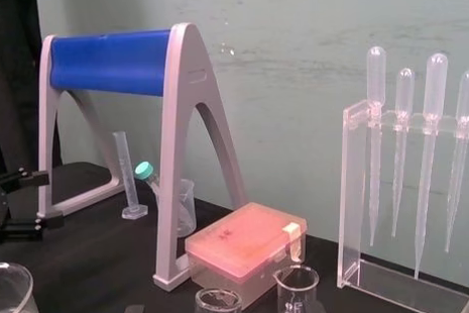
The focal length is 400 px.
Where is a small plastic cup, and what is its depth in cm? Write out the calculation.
Location: (296, 281)
Edges: (277, 300), (315, 296)
Size in pixels = √((315 - 277)² + (300 - 296)²) = 38 px
Physical size ≈ 3.5 cm
Distance from the camera = focal length × physical size / size in pixels = 400 × 3.5 / 38 = 36.8 cm
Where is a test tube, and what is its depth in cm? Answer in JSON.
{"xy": [218, 307], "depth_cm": 14.8}
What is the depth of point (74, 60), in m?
0.54
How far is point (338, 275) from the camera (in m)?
0.42
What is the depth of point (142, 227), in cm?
58.9
